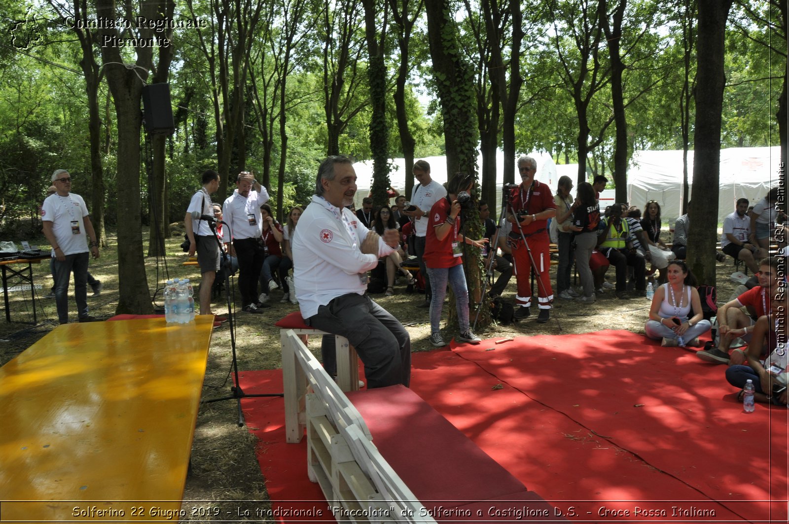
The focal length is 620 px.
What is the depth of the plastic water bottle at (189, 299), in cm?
482.4
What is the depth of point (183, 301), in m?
4.684
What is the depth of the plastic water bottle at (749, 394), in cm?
460.5
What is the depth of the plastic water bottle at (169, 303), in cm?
468.0
